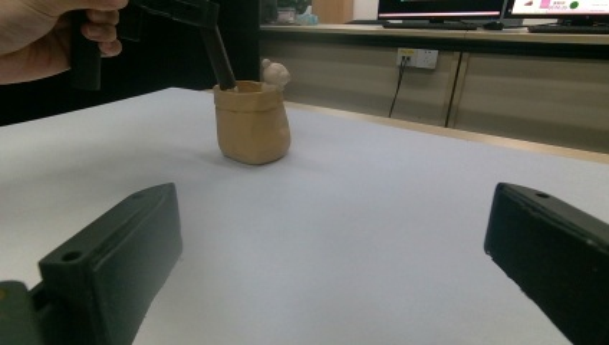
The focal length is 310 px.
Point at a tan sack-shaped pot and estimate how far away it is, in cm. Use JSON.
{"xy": [252, 125], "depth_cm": 32.3}
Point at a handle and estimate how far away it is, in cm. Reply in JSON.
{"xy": [85, 55], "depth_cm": 28.8}
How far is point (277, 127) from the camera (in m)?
0.340
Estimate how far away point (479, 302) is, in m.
0.182
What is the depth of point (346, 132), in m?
0.433
